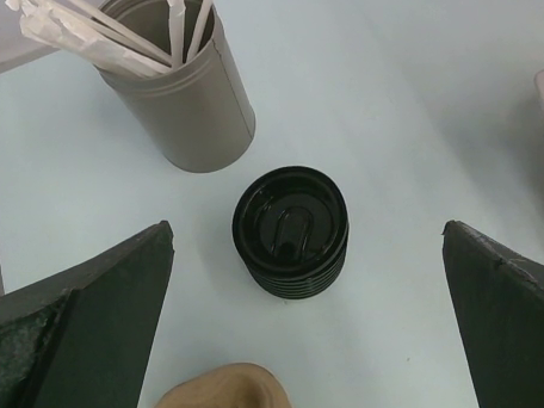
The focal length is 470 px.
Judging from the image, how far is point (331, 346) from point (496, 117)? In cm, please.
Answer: 27.9 cm
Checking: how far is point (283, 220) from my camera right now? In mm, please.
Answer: 370 mm
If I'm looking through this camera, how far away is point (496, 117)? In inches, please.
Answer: 17.8 in
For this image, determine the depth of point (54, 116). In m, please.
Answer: 0.541 m
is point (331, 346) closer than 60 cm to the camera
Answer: yes
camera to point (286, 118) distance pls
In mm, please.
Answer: 490 mm
